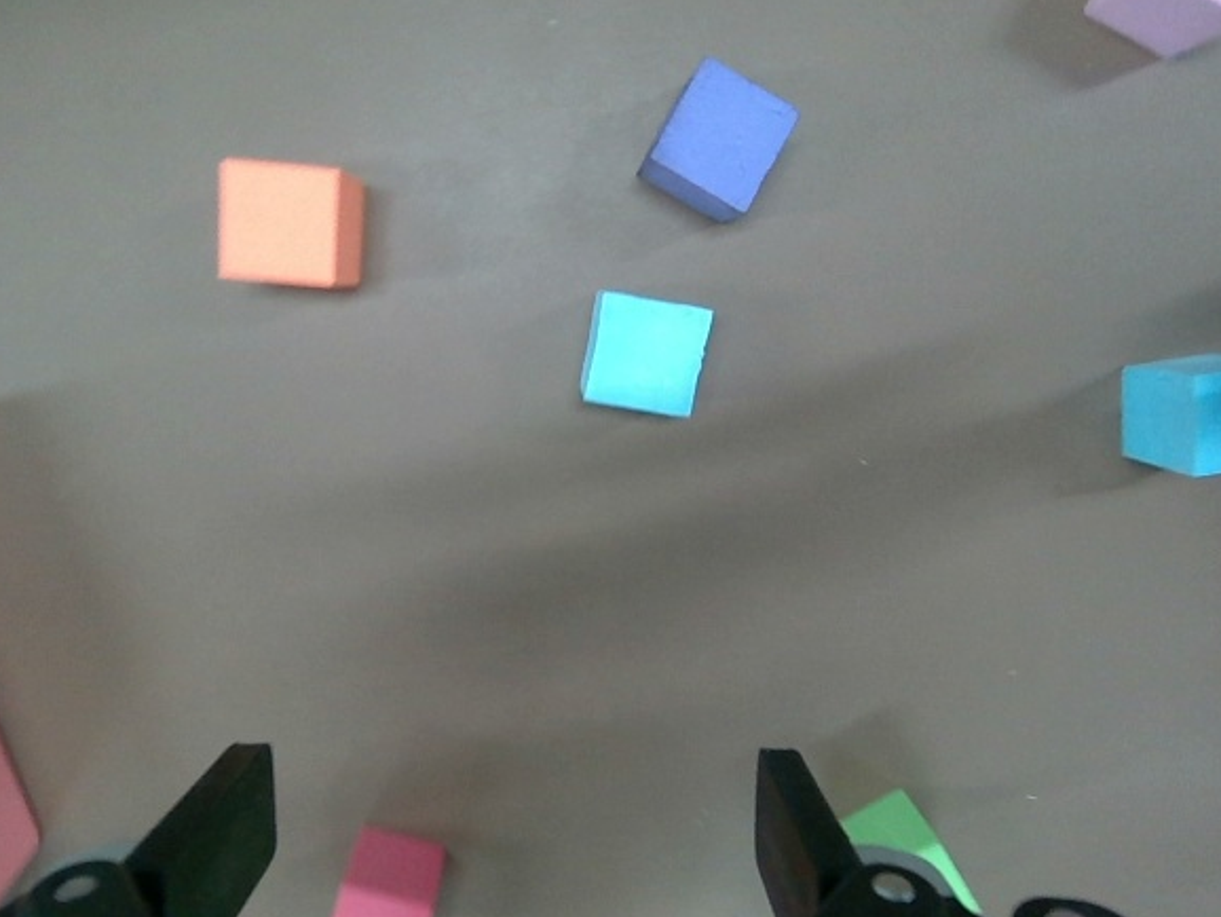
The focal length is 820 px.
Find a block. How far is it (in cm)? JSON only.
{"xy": [725, 132], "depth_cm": 41.9}
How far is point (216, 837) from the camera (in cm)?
12.5
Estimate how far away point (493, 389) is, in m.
0.502
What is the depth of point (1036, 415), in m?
0.518
